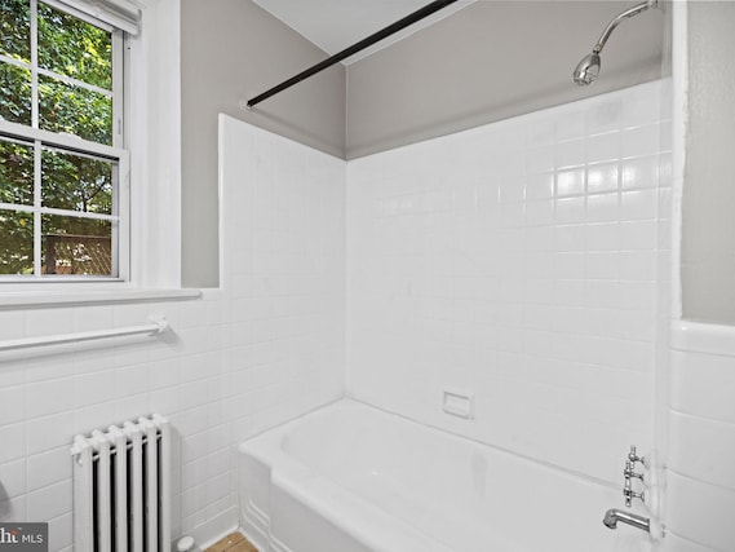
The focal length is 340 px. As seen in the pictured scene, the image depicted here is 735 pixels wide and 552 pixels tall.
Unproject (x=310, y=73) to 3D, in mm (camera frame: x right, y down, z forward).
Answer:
(-237, -850, 1445)

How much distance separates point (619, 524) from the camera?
1200mm

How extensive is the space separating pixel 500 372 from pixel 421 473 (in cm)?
69

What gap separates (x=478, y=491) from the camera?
5.18ft

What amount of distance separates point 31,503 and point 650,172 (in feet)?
7.74

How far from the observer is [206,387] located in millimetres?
1530

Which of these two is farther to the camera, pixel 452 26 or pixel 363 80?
pixel 363 80

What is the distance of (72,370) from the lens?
3.87 feet

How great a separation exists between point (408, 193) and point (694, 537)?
1.63 meters

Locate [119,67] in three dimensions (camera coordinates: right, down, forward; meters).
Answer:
(-1.04, -0.87, 1.45)

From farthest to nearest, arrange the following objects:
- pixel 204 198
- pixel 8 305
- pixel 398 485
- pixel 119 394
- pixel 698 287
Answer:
pixel 398 485 → pixel 204 198 → pixel 119 394 → pixel 8 305 → pixel 698 287

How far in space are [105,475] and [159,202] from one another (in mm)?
1028

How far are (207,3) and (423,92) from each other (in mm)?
1088

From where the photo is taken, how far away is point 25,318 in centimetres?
108

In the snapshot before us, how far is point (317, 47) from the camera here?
2.05 meters

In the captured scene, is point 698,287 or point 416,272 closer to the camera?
point 698,287

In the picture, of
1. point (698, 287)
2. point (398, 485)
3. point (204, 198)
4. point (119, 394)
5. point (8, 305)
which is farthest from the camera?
point (398, 485)

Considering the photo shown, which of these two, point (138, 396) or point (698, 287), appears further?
point (138, 396)

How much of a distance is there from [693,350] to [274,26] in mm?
2166

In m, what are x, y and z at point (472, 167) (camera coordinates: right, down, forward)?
(0.51, -0.53, 1.67)

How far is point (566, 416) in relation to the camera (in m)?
1.44

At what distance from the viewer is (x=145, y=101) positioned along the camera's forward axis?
57.2 inches

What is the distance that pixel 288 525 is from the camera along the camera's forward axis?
1.32 metres
